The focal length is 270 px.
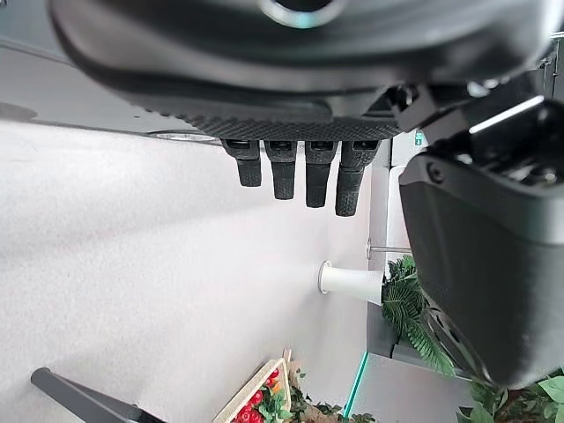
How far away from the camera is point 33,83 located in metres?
0.20

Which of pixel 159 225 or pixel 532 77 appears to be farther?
pixel 159 225

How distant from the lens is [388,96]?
0.07 m

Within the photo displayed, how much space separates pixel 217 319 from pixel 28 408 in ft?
1.84

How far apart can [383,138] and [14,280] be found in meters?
0.73

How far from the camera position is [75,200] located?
24.12 inches

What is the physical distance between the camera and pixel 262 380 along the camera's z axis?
1.25m

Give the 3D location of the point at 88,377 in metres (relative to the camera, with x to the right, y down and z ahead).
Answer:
(-0.492, 0.378, 0.634)

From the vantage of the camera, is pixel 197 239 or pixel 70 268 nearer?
pixel 70 268

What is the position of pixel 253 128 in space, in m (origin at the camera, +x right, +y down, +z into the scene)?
(-0.015, -0.033, 0.097)

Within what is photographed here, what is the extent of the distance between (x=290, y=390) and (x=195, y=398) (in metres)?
0.65

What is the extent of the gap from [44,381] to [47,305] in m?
0.15

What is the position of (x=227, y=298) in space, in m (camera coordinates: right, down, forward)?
(-0.270, 0.317, 1.081)

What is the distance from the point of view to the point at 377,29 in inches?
1.64

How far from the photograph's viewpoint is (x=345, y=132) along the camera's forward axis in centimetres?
9.0

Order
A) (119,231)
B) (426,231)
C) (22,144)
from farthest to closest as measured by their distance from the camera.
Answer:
(119,231) > (22,144) > (426,231)

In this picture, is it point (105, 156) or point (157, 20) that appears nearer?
point (157, 20)

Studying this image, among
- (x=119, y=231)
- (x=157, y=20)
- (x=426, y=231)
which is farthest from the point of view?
(x=119, y=231)

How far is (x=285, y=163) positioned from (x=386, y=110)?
96 millimetres

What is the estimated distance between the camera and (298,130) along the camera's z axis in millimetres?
94

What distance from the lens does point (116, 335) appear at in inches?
27.44

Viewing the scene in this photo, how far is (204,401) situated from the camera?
0.99 m

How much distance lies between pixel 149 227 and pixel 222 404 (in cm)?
79.1
